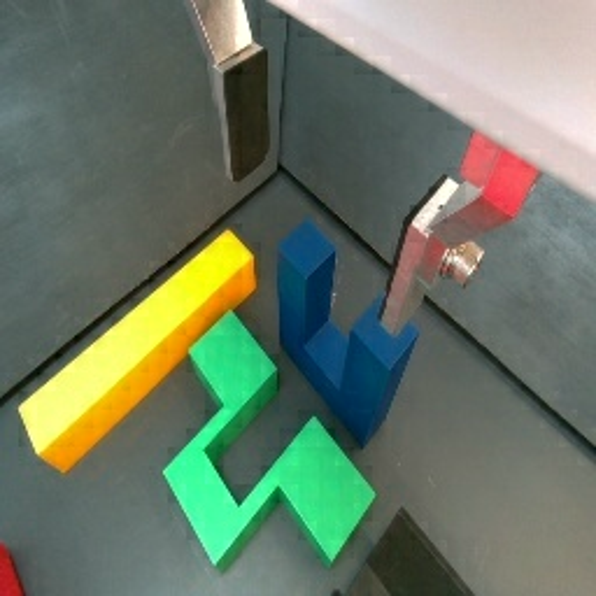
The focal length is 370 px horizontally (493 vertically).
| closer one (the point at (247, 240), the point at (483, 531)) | The point at (483, 531) |
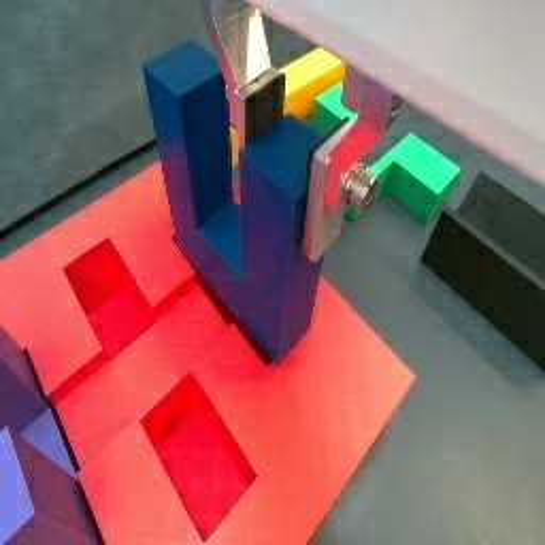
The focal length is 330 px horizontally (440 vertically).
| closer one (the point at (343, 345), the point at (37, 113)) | The point at (343, 345) |
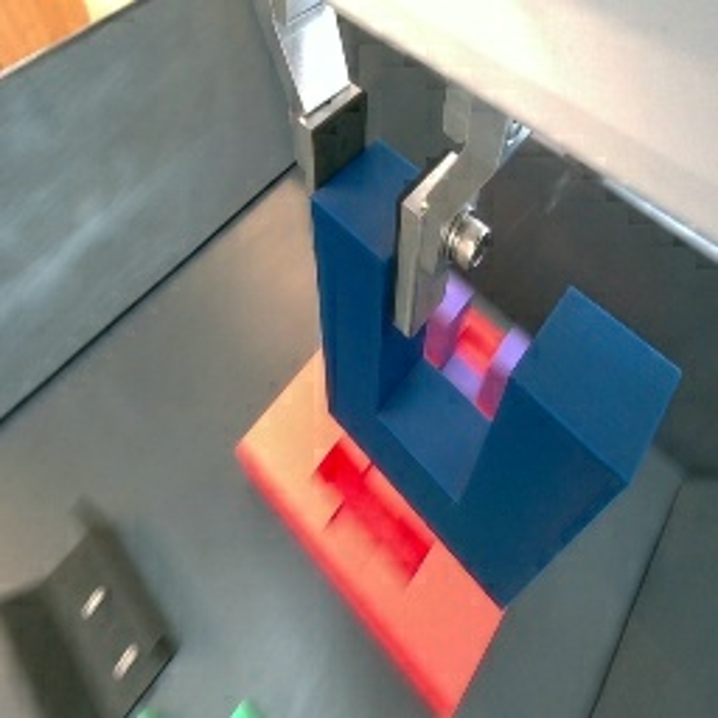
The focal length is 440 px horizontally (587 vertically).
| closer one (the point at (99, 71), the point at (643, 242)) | The point at (643, 242) |
